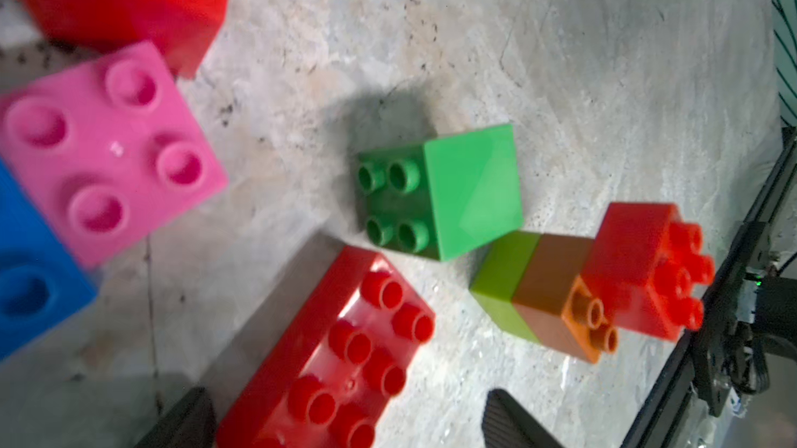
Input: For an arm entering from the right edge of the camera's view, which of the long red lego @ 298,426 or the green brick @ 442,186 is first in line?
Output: the green brick
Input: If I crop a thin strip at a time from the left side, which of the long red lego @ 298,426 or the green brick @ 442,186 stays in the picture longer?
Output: the green brick
